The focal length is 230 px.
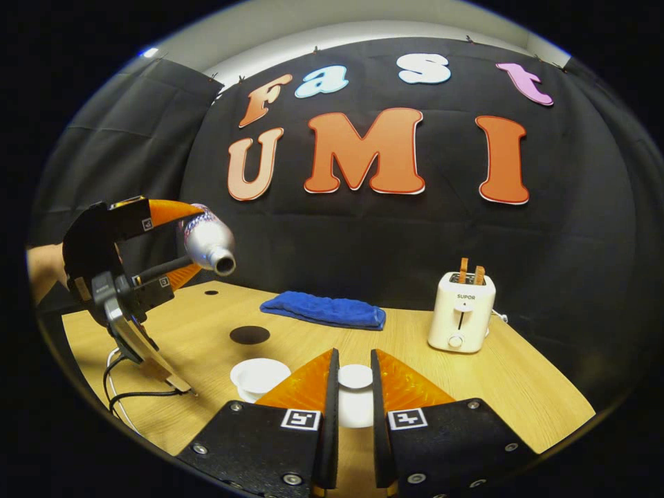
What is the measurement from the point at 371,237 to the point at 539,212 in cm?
50.5

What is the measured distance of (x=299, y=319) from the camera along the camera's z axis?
1.916 feet

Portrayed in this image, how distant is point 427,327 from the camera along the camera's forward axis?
0.514m

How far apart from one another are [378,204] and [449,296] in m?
0.353

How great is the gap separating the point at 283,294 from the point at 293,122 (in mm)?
712

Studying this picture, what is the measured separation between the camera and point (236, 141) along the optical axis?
2.755 ft

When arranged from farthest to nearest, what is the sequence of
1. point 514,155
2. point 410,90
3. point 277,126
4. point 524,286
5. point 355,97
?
point 277,126
point 355,97
point 410,90
point 524,286
point 514,155

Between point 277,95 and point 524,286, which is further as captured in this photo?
point 277,95

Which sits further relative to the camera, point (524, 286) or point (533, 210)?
point (524, 286)

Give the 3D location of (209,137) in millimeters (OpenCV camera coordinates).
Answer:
(-659, -664, 894)

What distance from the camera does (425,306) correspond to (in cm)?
61.9

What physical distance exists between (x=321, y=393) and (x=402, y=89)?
820mm

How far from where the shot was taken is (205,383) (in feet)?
0.844

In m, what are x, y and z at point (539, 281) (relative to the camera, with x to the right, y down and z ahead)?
(0.579, 0.102, 0.410)

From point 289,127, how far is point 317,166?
0.254 meters

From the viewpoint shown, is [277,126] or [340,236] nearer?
[340,236]

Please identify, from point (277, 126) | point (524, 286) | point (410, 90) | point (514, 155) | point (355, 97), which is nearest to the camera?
point (514, 155)

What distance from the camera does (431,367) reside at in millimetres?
326

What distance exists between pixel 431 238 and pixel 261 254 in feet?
1.934

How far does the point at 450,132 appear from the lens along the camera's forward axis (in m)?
0.465

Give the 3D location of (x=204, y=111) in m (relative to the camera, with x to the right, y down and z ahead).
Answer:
(-0.797, -0.934, 0.911)

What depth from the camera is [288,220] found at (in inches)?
29.19

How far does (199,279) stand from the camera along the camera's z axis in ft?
3.015
